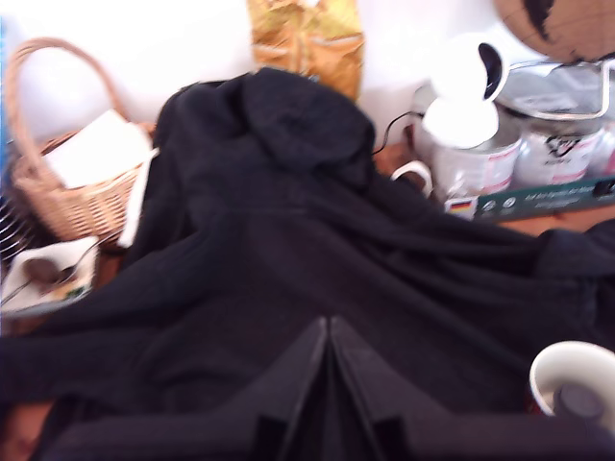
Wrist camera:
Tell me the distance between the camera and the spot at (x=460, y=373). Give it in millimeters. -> The depth is 432 millimeters.
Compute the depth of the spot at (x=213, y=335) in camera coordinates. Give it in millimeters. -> 477 millimeters from the camera.
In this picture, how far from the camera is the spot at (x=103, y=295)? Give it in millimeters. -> Around 466 millimeters.
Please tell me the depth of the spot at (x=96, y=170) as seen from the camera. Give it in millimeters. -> Around 548 millimeters.
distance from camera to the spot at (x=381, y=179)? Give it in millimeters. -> I'd say 597 millimeters.
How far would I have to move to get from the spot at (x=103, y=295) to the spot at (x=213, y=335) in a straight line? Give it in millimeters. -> Somewhere around 124 millimeters.
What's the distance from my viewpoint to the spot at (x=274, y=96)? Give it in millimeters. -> The camera is 524 millimeters from the spot at (x=274, y=96).
